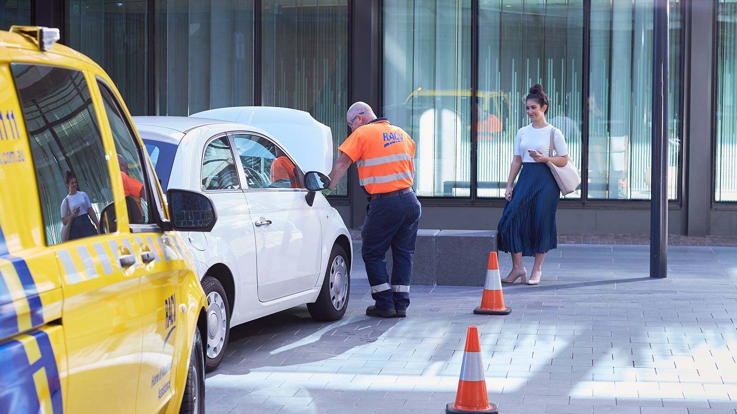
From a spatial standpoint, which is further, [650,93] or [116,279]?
[650,93]

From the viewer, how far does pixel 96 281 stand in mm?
2715

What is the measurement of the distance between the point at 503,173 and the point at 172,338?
12527 mm

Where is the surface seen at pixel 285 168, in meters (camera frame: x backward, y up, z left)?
(-7.54, 0.32, 0.67)

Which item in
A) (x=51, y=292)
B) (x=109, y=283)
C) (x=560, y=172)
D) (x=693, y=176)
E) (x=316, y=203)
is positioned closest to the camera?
(x=51, y=292)

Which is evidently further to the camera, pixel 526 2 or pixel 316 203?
pixel 526 2

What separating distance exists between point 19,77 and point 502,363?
4666 mm

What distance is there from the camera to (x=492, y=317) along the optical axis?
8.30 meters

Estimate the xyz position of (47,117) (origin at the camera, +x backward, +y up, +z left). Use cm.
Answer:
(-260, 25, 90)

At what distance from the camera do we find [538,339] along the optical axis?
7320mm

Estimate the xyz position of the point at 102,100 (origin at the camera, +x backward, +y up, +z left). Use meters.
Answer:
(-3.18, 0.36, 0.91)

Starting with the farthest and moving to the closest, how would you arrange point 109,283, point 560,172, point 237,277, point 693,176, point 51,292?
point 693,176, point 560,172, point 237,277, point 109,283, point 51,292

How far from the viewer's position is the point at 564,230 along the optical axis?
594 inches

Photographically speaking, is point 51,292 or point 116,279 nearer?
point 51,292

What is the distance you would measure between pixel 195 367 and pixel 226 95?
12.9m

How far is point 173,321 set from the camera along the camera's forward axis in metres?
3.62

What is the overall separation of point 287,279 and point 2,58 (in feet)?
15.7

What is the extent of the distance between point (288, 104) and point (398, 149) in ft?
27.5

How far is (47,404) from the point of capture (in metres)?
2.30

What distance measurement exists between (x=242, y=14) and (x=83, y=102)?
13839 millimetres

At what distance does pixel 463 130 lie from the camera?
1573 cm

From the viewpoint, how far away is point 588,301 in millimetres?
9141

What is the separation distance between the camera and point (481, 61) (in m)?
15.7
